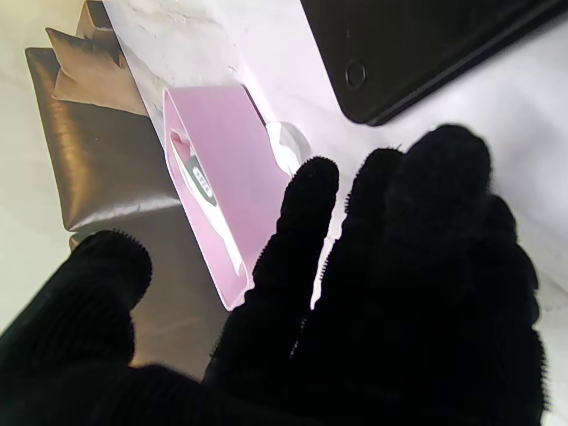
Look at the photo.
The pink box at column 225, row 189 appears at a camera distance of 8.4 inches.
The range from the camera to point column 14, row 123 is 22.0 inches.
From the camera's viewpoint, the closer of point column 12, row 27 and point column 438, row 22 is point column 438, row 22.
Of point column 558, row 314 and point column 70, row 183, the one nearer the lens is point column 558, row 314.
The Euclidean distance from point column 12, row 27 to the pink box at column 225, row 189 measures 28.7 inches.
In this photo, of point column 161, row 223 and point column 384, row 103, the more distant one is point column 161, row 223.
